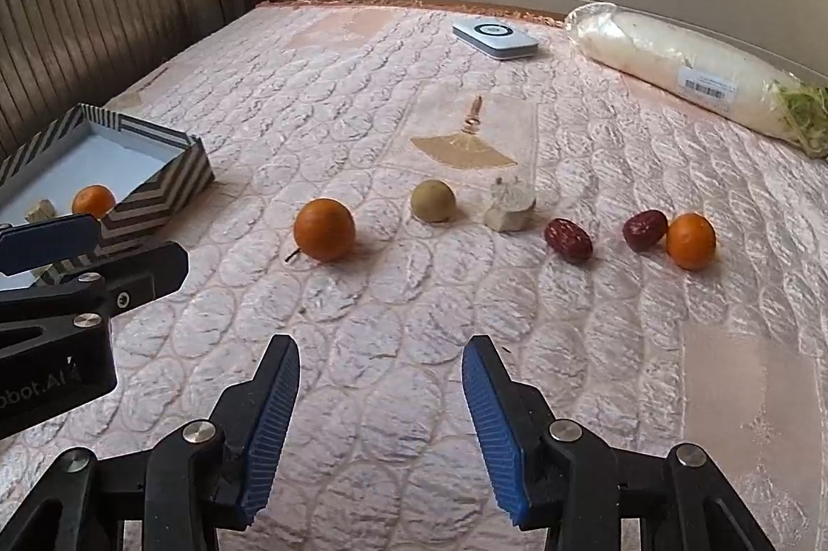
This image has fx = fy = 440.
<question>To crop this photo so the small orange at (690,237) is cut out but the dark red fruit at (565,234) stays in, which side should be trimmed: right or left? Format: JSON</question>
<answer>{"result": "right"}</answer>
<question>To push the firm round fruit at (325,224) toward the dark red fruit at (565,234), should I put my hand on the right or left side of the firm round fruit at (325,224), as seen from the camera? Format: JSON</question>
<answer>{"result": "left"}</answer>
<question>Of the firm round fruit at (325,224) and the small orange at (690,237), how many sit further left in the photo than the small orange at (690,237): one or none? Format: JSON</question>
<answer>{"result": "one"}</answer>
